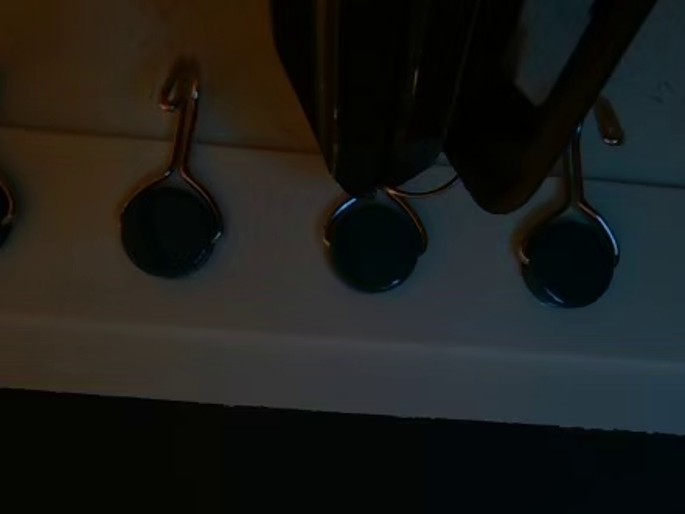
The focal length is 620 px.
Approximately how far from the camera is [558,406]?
116mm

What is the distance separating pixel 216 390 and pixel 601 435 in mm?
76

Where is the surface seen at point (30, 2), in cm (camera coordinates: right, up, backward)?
(-5.8, 4.7, -11.1)

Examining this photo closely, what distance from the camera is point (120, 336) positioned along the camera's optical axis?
11.0 cm

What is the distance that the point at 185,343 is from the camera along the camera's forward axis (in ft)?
0.362

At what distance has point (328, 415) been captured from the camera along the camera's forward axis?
0.119 m

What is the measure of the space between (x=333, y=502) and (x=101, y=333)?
0.179ft

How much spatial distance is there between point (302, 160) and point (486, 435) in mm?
64

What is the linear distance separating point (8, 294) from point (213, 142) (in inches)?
1.82

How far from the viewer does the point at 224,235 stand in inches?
4.40

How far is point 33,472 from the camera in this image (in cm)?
11.6

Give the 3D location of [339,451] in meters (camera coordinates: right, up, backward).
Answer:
(0.000, -0.038, -0.118)

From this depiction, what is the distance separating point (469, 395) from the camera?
115 millimetres

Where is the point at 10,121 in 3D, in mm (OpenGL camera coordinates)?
(-61, 25, -110)

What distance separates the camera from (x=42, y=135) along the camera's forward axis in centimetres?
11.0

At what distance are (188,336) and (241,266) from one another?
0.052ft

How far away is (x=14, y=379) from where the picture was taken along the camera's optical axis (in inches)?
4.27
